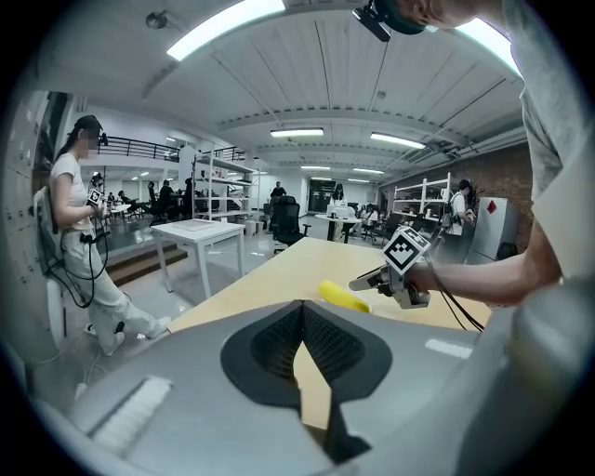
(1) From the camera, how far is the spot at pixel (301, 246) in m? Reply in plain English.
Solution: The camera is separated from the spot at pixel (301, 246) by 0.89 metres.
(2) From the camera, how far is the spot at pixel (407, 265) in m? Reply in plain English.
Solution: The camera is separated from the spot at pixel (407, 265) by 0.23 metres.
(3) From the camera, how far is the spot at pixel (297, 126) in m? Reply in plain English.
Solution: The camera is separated from the spot at pixel (297, 126) by 2.91 metres.
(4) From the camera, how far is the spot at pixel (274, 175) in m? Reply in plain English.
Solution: The camera is separated from the spot at pixel (274, 175) by 5.18 metres.
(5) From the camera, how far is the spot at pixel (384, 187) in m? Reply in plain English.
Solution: The camera is separated from the spot at pixel (384, 187) by 4.83 metres.
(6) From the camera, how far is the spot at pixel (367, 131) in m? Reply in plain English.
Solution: The camera is separated from the spot at pixel (367, 131) by 2.71 metres.
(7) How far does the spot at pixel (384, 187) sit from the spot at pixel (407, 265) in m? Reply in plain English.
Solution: The spot at pixel (384, 187) lies at a distance from the spot at pixel (407, 265) of about 5.84 metres.
